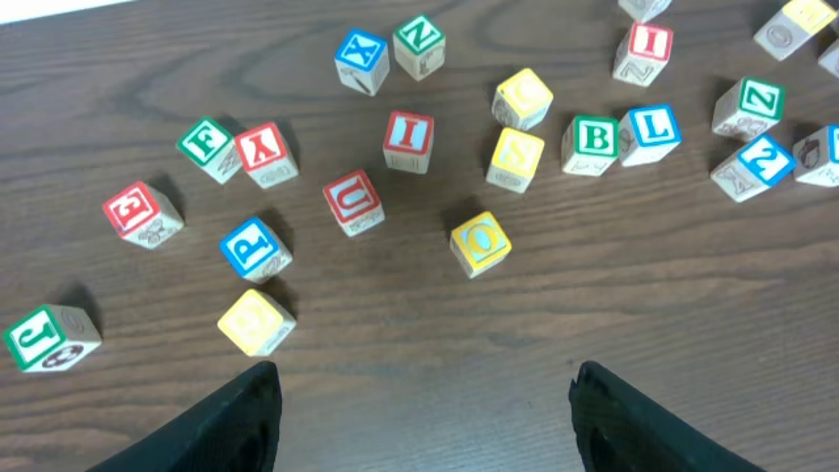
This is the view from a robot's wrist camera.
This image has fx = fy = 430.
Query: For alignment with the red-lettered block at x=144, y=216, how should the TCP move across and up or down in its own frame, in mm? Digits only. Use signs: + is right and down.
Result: (-182, 38)
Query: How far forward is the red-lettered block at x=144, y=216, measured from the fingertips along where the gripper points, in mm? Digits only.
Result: 184
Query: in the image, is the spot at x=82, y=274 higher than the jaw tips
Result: yes
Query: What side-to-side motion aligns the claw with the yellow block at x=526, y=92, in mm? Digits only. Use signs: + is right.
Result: 73
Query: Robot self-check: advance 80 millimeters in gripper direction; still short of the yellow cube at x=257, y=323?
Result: yes
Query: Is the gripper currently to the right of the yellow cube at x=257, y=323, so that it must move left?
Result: yes
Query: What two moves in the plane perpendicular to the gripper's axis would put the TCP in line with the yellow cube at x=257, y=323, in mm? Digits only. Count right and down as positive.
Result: (-100, 89)
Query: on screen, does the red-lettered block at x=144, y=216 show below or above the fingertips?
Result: above
